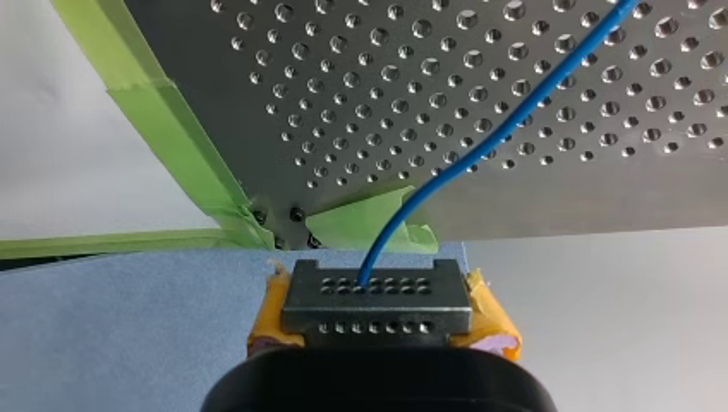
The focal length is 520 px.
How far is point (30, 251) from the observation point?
0.47m

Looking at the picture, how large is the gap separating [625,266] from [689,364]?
0.648 feet

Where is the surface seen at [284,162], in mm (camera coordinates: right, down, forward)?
(-51, -36, 320)

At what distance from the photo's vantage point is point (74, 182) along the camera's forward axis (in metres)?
0.38

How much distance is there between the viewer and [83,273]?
1.544 feet

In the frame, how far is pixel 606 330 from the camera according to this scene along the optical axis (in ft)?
1.80

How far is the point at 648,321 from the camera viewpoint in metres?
0.53

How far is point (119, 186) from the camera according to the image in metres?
0.37

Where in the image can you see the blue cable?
[515, 117]

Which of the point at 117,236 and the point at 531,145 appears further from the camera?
the point at 117,236

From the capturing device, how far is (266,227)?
0.38 m

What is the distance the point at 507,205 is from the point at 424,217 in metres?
0.05

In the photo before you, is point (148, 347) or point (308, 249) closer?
point (308, 249)

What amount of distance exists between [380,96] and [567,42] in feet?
0.30

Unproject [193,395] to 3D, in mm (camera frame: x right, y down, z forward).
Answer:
(-184, 186, 550)

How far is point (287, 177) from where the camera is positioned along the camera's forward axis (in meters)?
0.33

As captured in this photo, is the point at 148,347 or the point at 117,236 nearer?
the point at 117,236

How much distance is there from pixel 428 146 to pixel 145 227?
0.25 m
